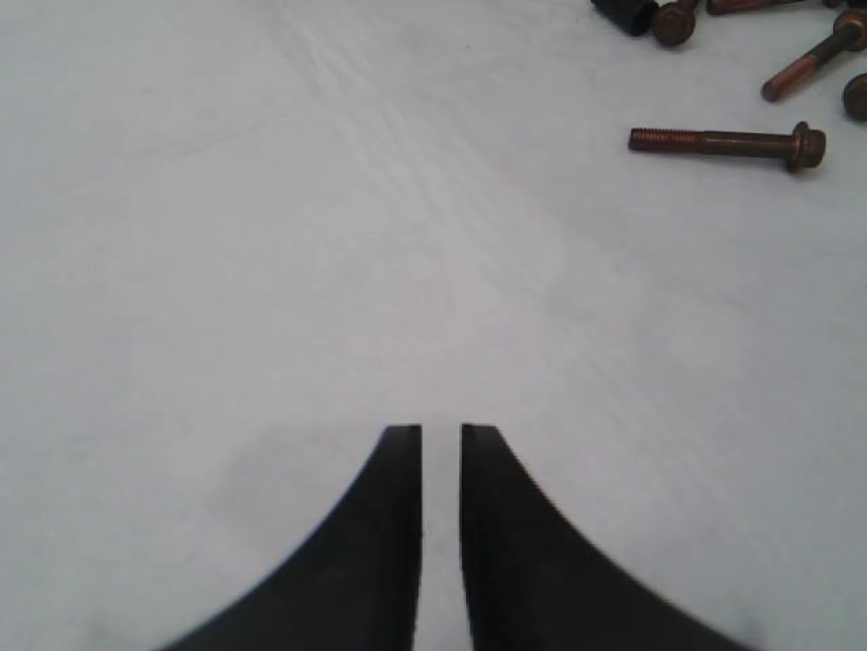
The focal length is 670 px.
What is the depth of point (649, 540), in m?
0.185
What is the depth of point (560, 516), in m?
0.086
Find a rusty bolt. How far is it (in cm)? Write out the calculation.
Pixel: (672, 26)
Edge pixels: (652, 23), (695, 23)
Apparent span = 695 − 652 = 43 px
Actual span ≈ 1.9 cm
Depth = focal length × actual span / apparent span = 670 × 1.9 / 43 = 29.6 cm
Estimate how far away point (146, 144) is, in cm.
28.4
